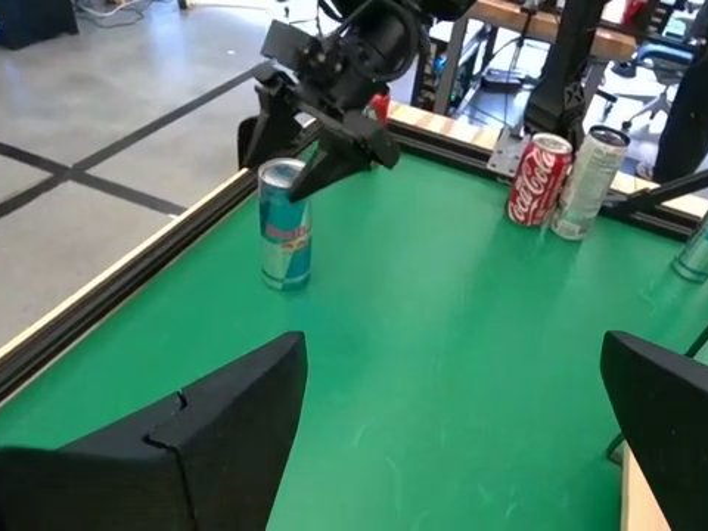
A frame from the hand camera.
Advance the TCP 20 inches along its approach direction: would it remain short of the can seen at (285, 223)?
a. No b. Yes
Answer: a.
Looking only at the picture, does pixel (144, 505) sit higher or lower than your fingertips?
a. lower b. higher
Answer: a.
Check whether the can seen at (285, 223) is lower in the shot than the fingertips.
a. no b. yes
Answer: a.
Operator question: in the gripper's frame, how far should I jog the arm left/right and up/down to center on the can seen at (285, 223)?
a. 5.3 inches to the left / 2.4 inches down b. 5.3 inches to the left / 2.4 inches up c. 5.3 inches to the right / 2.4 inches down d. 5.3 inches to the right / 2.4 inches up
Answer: a.
